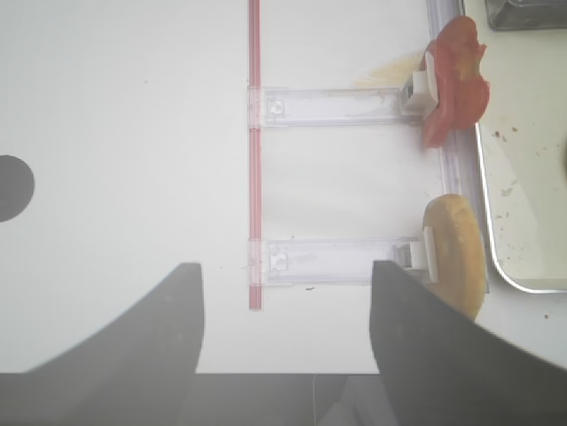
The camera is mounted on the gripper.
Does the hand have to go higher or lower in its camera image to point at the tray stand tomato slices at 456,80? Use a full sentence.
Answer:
In the camera picture, the vertical way to aim at the tray stand tomato slices at 456,80 is up.
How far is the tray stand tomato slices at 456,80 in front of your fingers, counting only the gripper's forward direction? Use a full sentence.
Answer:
The along-axis distance from the fingertips to the tray stand tomato slices at 456,80 works out to 0.247 m.
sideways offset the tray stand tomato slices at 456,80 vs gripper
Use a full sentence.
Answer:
Measured left/right from the fingertips, the tray stand tomato slices at 456,80 sit 0.136 m right.
